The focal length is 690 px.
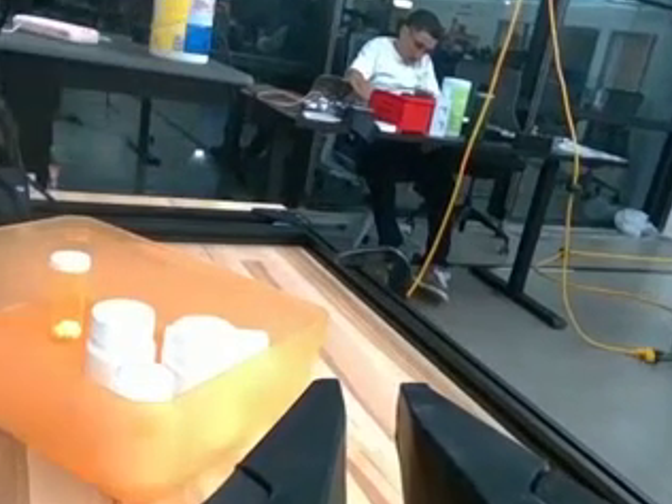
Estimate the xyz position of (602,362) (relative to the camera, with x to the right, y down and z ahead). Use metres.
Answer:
(1.141, 0.477, 2.961)

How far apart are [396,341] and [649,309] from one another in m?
3.460

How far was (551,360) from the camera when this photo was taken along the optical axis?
9.431 feet

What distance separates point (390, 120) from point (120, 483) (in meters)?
2.426

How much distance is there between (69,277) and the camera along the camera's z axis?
562 mm

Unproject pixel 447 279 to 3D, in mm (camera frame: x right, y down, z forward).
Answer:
(576, 148, 3601)

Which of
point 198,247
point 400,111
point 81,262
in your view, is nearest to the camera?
point 81,262

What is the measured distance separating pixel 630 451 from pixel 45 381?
2322 millimetres

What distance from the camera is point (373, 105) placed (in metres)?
2.729

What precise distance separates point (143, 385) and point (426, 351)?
1.058 ft

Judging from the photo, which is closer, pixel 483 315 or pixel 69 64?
pixel 69 64

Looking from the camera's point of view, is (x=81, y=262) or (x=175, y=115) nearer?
(x=81, y=262)

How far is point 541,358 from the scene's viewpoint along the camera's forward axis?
2878mm

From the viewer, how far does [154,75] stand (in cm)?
117.4

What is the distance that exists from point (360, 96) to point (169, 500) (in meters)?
2.582

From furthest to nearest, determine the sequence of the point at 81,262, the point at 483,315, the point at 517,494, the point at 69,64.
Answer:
the point at 483,315
the point at 69,64
the point at 81,262
the point at 517,494

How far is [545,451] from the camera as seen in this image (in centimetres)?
48.9

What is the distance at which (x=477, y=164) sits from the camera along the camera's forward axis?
317.4 centimetres

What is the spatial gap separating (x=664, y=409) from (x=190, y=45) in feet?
7.462

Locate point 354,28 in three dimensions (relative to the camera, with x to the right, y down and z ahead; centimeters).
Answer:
(9.1, -116.6, 368.5)

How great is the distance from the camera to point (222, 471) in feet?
1.324

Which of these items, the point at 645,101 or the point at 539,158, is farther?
the point at 645,101

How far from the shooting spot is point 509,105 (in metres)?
3.551
